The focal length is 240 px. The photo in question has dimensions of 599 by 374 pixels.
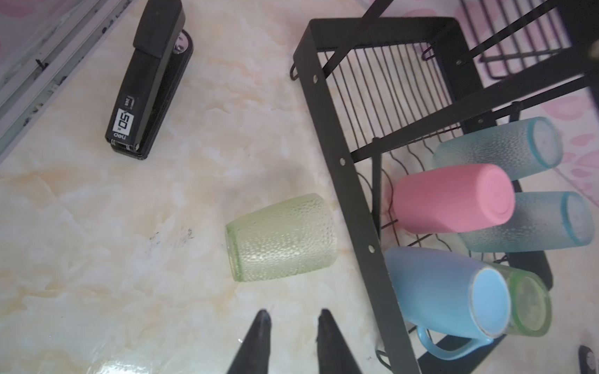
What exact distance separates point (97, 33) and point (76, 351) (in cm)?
31.3

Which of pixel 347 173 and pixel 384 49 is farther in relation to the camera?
pixel 384 49

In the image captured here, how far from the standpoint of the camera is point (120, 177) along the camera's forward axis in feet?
0.762

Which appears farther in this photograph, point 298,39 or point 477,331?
point 298,39

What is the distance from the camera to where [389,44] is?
37.1 centimetres

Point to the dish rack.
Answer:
[350, 183]

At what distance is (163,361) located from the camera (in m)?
0.220

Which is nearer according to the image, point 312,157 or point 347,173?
point 347,173

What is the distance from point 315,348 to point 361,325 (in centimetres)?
6.7

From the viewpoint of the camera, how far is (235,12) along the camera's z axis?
312 mm

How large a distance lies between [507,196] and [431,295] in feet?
0.414

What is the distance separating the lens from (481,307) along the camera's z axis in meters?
0.210

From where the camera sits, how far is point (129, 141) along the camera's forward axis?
21.1cm

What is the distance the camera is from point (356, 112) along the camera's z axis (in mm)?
336

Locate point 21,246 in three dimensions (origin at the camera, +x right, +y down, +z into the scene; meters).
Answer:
(-0.242, 0.048, 0.196)

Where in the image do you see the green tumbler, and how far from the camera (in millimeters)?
[281, 237], 211 millimeters

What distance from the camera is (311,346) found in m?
0.276

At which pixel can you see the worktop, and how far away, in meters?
(92, 277), 0.211 meters

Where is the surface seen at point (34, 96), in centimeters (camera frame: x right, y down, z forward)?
(-27.7, -8.9, 23.6)

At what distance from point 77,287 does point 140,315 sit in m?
0.059
